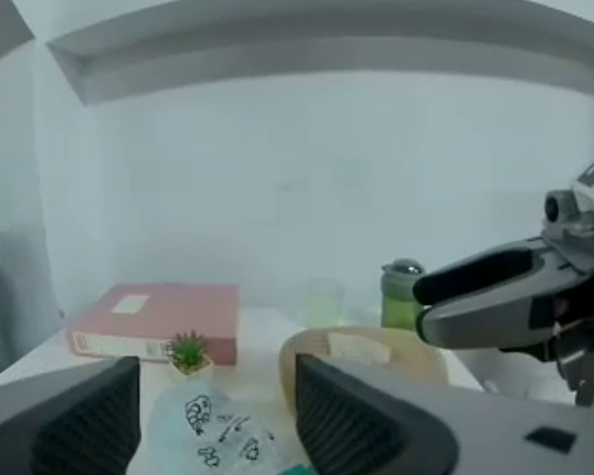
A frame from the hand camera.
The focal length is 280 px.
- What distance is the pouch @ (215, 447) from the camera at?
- 250 mm
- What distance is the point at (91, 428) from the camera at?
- 55 mm
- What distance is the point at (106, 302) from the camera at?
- 512 mm
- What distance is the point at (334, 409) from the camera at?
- 77 mm
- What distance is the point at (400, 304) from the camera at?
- 517 mm
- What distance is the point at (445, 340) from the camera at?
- 163 mm
